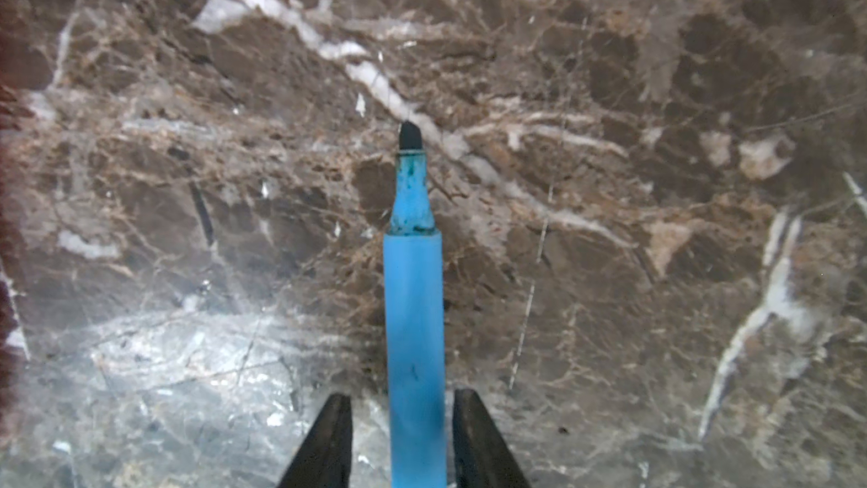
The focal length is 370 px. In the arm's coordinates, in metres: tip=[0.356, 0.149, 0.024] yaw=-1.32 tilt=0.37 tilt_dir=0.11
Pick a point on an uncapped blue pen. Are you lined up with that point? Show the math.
Uncapped blue pen: pixel (412, 302)
Spot straight below the gripper: (403, 413)
Gap right in the image ≈ 0.002 m
Gap up in the image ≈ 0.027 m
Image right, in the arm's axes = (cos(yaw), sin(yaw)) = (cos(-1.32), sin(-1.32)) = (0.248, -0.969)
Image up, in the arm's axes = (-sin(yaw), cos(yaw)) = (0.969, 0.248)
Move = gap right × image right + gap up × image up = 0.002 × (0.248, -0.969) + 0.027 × (0.969, 0.248) = (0.027, 0.005) m
Target = tip + move = (0.356, 0.149) + (0.027, 0.005) = (0.383, 0.154) m
Distance to move = √(0.027² + 0.005²) = 0.027 m
Lined up (within 0.02 m)? 0.027 ≥ 0.02, so no
